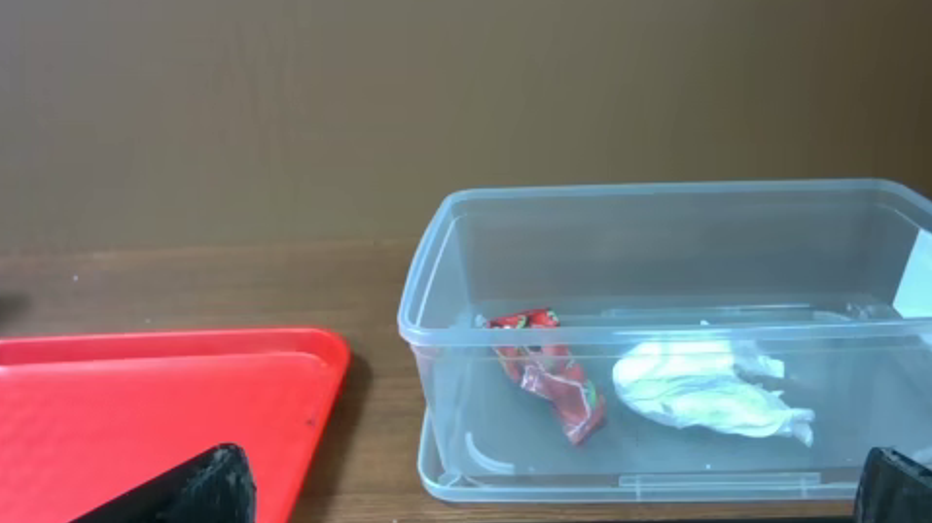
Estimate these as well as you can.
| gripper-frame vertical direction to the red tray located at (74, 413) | down |
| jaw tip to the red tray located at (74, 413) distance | 435 millimetres |
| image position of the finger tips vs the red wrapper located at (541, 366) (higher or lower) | lower |
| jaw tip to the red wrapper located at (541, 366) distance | 201 millimetres |
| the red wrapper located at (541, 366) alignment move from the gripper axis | left: 7 millimetres, then down: 102 millimetres |
